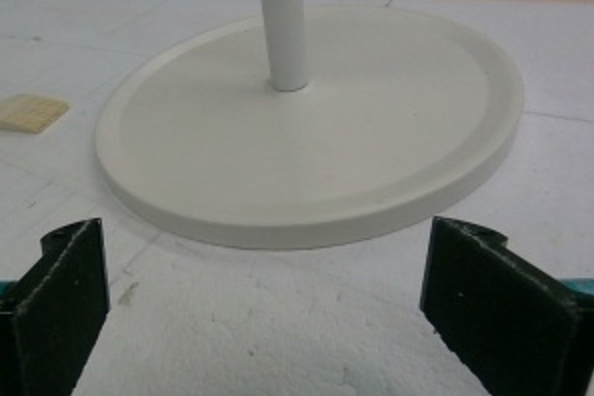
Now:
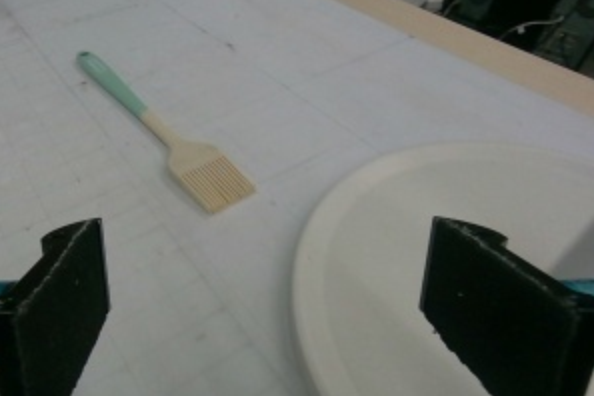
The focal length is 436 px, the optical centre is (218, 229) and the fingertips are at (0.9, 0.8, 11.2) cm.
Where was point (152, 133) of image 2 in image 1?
out of view
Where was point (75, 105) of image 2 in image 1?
out of view
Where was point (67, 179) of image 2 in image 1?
out of view
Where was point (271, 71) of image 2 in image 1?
[73, 41]
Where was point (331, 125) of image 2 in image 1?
[125, 55]
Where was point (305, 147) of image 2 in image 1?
[105, 72]
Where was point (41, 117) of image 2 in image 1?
out of view
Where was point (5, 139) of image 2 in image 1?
out of view
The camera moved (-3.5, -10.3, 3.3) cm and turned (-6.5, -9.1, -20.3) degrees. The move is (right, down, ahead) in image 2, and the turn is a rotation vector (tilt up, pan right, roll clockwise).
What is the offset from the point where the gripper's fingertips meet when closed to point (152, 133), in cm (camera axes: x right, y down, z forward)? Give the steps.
Same point in image 1: out of view, so can't triangulate
Estimated depth: about 27.3 cm
Right of the camera = (x - centre x) * depth / focal length = (152 - 218) * 27.3 / 436 = -4.1 cm
Down from the camera = (y - centre y) * depth / focal length = (133 - 229) * 27.3 / 436 = -6.0 cm
From the fingertips = (right, down, depth) - fingertips = (-4.1, -6.0, 27.3) - (0.9, 0.8, 11.2) = (-5.0, -6.8, 16.1) cm
Is that point where the fingertips would close? no
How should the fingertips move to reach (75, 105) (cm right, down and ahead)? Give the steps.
Same point in image 1: out of view, so can't triangulate
Estimated depth: about 30.0 cm
Right of the camera = (x - centre x) * depth / focal length = (75 - 218) * 30.0 / 436 = -9.8 cm
Down from the camera = (y - centre y) * depth / focal length = (105 - 229) * 30.0 / 436 = -8.5 cm
From the fingertips = (right, down, depth) - fingertips = (-9.8, -8.5, 30.0) - (0.9, 0.8, 11.2) = (-10.7, -9.3, 18.8) cm
Is that point where the fingertips would close? no
